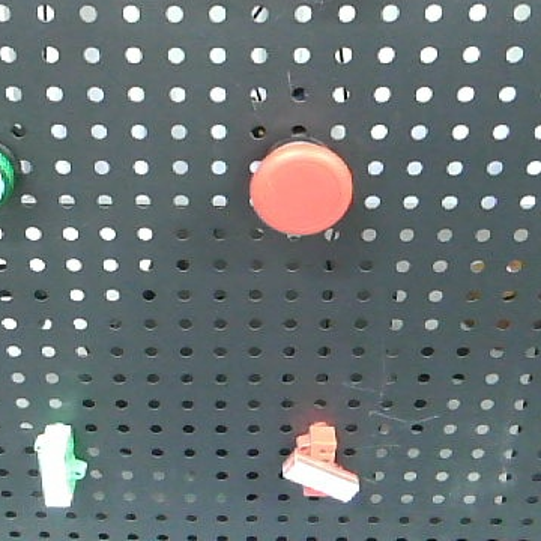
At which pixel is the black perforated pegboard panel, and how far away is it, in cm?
(502, 325), 33.4 cm
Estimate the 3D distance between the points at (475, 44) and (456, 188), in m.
0.06
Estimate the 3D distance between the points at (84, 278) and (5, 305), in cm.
4.0
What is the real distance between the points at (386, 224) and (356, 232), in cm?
1.3
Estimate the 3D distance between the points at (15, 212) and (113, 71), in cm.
7.6
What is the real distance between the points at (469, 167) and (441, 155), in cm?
1.4
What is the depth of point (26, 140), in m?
0.29
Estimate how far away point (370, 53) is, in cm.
27.7
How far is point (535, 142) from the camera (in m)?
0.29
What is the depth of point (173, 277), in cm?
32.3
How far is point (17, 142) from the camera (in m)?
0.29
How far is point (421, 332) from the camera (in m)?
0.34
